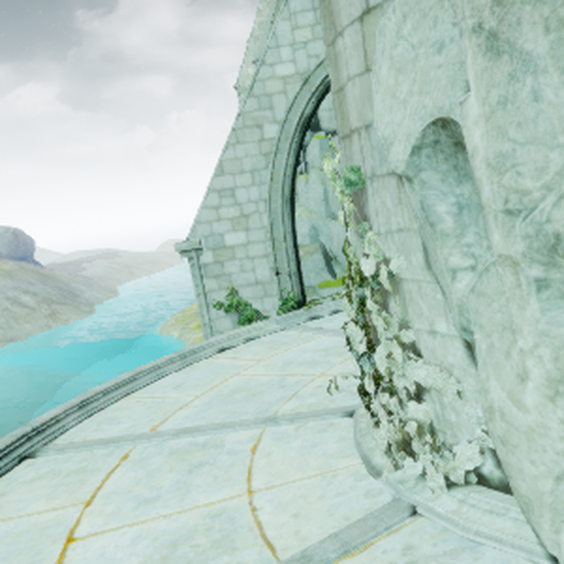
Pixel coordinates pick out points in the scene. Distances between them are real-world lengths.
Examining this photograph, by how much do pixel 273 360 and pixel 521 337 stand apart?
6.62 meters

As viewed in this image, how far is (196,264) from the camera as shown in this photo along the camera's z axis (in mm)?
13292

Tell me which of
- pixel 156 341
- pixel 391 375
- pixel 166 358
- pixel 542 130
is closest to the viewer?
pixel 542 130

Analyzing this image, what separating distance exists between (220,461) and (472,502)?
2.72m

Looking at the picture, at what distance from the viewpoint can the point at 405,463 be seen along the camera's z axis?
4.63 metres

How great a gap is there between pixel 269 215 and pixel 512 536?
9.70 meters

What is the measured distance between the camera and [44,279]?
60733mm

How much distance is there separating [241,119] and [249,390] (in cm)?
660

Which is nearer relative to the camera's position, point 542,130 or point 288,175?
point 542,130

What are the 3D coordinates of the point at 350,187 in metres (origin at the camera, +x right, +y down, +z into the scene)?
(0.55, -0.74, 4.56)

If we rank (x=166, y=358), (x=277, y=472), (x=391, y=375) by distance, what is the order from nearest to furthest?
(x=391, y=375), (x=277, y=472), (x=166, y=358)

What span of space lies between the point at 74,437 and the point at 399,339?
4787 mm

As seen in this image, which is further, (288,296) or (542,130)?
(288,296)

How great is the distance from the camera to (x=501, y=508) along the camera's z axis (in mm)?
3887

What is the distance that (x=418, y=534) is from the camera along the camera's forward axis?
13.5 ft

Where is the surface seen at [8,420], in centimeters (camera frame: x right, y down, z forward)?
(-1715, 875, 4262)

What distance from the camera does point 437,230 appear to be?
3.58 meters

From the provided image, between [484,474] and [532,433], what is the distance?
115 centimetres

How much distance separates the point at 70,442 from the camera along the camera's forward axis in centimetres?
740

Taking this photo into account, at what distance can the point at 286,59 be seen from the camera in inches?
481

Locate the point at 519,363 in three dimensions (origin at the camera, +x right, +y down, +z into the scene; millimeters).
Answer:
(1250, 425, 3011)

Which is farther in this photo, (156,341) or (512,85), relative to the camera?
(156,341)

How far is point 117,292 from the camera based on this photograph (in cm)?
6878
